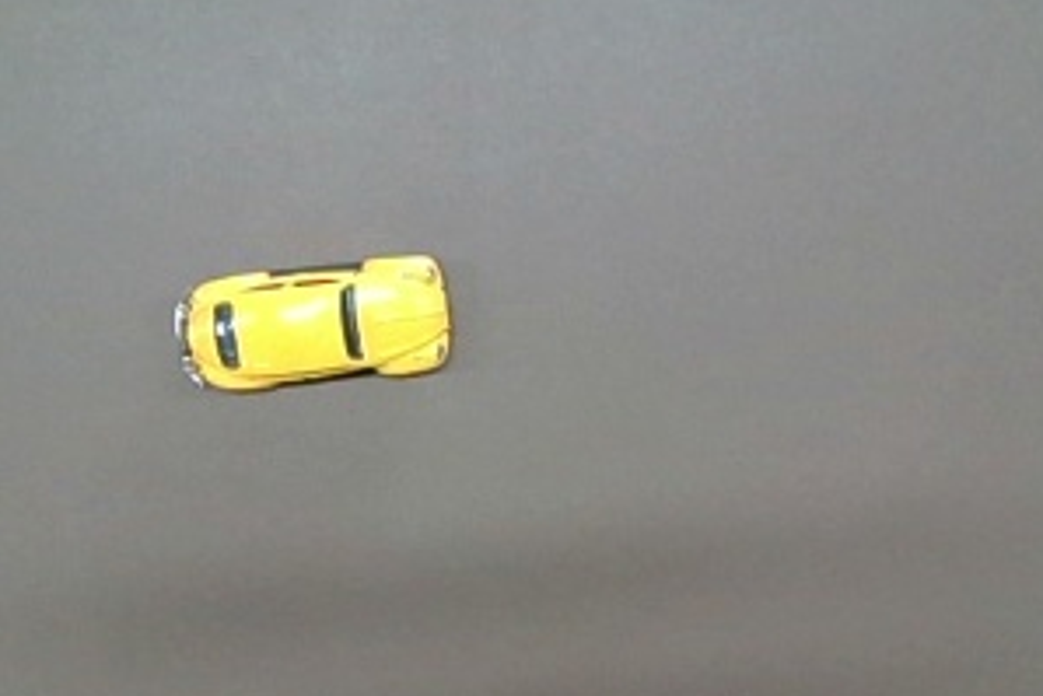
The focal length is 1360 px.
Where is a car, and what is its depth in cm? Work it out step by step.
Position in the image: (271, 327)
Edges: (176, 337), (448, 311)
Apparent size = √((448 - 176)² + (337 - 311)²) = 273 px
True size ≈ 10.8 cm
Depth = focal length · true size / apparent size = 1360 · 10.8 / 273 = 53.8 cm
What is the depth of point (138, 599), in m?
0.58
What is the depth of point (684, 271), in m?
0.56
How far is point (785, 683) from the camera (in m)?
0.59
